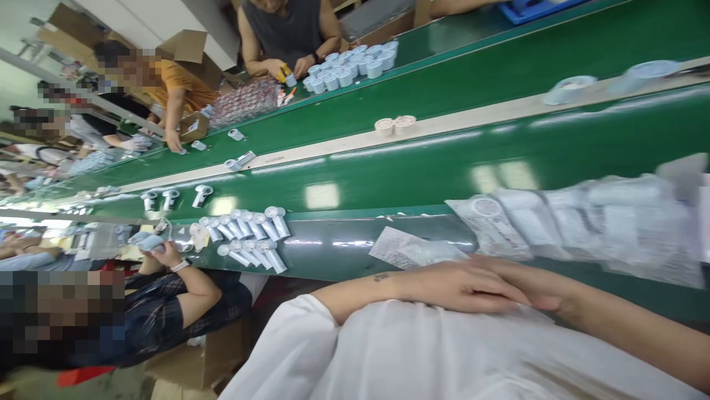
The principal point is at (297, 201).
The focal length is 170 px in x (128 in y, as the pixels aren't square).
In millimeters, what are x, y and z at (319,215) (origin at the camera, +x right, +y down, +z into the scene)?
(80, 67, 646)

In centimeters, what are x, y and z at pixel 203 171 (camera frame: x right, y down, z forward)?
(-51.2, -21.2, 94.8)

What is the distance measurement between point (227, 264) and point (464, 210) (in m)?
0.943

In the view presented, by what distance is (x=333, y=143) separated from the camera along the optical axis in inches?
28.07

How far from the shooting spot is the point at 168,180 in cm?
111.5

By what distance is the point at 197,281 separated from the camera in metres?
0.700

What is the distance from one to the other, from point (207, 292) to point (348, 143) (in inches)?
37.68

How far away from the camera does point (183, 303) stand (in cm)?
62.8

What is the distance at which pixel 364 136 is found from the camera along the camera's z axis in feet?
2.130

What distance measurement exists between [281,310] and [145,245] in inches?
27.81

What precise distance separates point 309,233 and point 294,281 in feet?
3.515

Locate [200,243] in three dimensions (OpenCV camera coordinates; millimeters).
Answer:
(-470, 270, 843)

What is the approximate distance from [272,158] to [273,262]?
1.904 feet

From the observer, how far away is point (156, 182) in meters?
1.161

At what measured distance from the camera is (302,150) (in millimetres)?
763

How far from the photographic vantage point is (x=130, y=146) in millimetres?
1343

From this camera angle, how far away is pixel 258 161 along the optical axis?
841 mm
